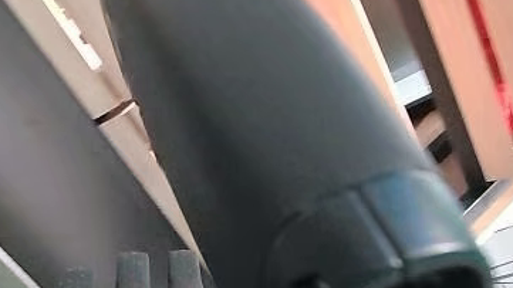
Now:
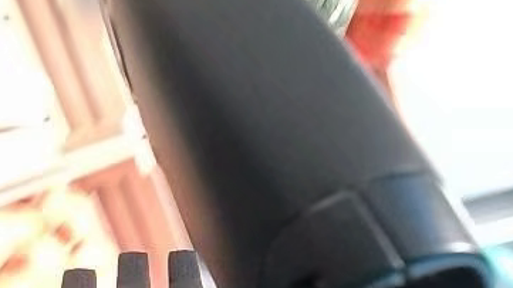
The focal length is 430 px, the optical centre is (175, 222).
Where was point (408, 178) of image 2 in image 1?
on the gripper
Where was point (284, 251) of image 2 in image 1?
on the gripper
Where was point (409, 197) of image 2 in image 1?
on the gripper
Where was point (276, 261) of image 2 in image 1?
on the gripper
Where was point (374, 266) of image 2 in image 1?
on the gripper
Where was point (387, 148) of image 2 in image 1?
on the gripper
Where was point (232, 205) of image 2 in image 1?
on the gripper
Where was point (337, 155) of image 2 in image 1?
on the gripper
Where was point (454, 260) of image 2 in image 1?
on the gripper
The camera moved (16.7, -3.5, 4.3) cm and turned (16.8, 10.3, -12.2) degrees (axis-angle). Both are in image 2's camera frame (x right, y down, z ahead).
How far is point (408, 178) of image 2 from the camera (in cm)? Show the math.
In image 1: it moves with the camera, so can't triangulate
Depth by eye ≈ 5.4 cm
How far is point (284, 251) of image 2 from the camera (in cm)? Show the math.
In image 1: it moves with the camera, so can't triangulate
Depth by eye ≈ 5.5 cm
